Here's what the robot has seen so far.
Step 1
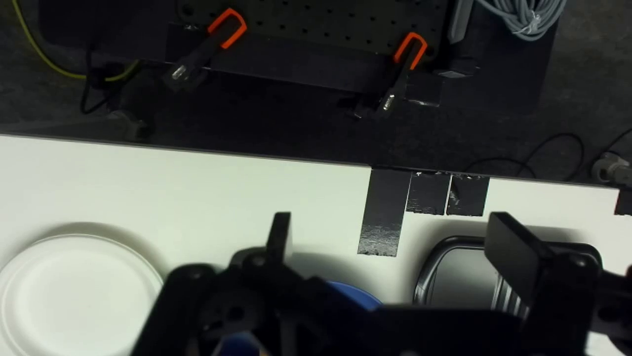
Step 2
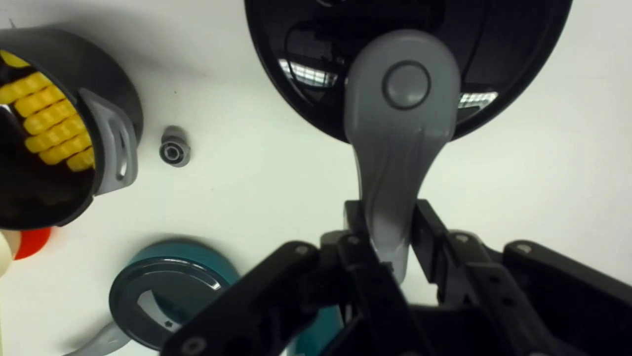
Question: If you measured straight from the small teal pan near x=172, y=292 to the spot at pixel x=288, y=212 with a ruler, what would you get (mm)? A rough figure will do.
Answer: 120 millimeters

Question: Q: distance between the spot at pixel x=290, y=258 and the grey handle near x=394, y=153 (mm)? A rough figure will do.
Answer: 61 millimeters

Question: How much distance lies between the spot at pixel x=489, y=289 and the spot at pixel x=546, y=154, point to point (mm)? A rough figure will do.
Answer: 267 millimeters

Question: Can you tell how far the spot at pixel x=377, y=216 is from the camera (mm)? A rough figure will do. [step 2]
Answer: 156 millimeters

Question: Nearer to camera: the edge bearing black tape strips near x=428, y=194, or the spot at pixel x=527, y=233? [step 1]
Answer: The spot at pixel x=527, y=233

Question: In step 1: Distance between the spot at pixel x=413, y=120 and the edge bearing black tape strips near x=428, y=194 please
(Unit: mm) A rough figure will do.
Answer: 743 millimeters

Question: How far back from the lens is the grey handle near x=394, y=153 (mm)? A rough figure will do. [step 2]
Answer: 145 millimeters

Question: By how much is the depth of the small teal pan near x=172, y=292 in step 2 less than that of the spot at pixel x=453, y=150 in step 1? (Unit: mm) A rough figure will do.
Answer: 873 millimeters

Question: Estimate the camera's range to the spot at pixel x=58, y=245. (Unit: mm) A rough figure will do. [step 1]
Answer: 383 millimeters

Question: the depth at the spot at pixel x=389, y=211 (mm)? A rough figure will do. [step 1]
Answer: 441 millimeters

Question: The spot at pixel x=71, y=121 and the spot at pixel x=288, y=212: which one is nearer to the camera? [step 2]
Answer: The spot at pixel x=71, y=121

